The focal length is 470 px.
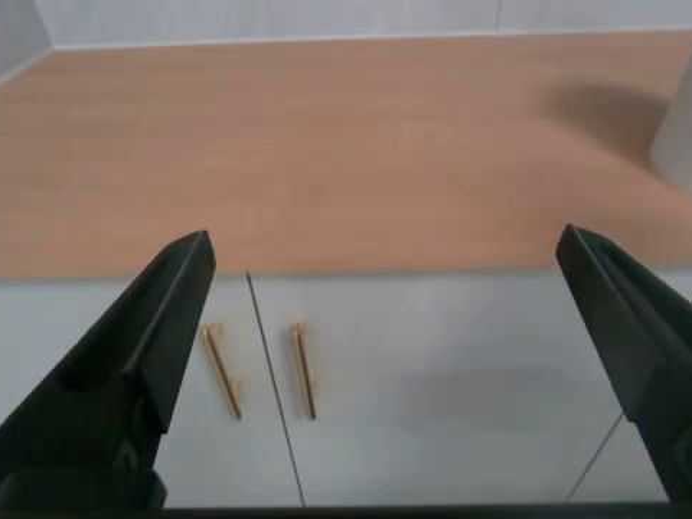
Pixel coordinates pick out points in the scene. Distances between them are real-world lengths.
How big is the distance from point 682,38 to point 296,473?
0.941 m

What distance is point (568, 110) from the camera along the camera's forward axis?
1.835 feet

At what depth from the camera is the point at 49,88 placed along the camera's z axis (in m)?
0.658

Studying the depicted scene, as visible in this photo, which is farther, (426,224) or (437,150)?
(437,150)

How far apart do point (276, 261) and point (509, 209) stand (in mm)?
203

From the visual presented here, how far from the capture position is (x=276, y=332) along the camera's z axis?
1.369 ft

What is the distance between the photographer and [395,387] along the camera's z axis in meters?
0.495

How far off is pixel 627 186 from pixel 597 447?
38.6cm

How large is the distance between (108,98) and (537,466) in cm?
78.2

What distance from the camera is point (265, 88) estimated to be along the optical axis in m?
0.637

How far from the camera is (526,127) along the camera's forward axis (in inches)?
20.61

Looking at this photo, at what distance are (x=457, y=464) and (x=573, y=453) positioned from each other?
0.159 meters

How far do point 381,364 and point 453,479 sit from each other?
34.9cm

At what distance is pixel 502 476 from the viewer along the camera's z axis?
69.1 cm

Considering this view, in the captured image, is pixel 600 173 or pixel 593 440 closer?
pixel 600 173

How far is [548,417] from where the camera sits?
556 mm

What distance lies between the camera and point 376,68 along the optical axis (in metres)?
0.690

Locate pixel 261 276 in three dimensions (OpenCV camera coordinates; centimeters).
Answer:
(-6.5, 1.3, 36.1)

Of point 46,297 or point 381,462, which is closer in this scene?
point 46,297

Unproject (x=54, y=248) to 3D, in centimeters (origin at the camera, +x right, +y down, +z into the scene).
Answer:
(-23.7, -0.9, 38.1)

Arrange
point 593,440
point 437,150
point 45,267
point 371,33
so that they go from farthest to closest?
point 371,33 → point 593,440 → point 437,150 → point 45,267

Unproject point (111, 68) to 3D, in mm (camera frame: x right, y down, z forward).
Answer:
(-357, -291, 718)

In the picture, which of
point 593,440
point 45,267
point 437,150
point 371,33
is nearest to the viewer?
point 45,267
